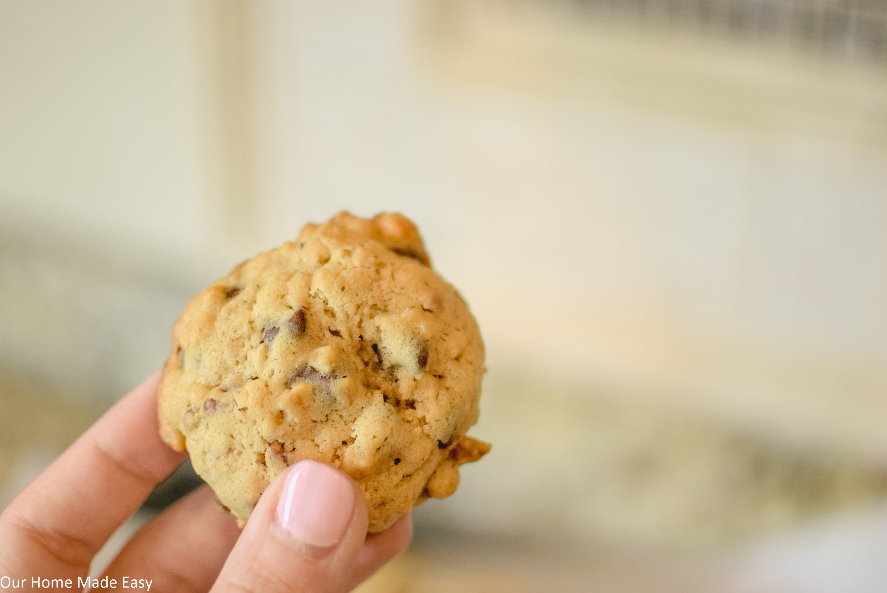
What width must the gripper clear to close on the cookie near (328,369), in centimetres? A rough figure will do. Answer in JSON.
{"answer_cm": 6}
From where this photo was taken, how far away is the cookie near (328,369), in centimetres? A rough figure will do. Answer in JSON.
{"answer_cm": 17}
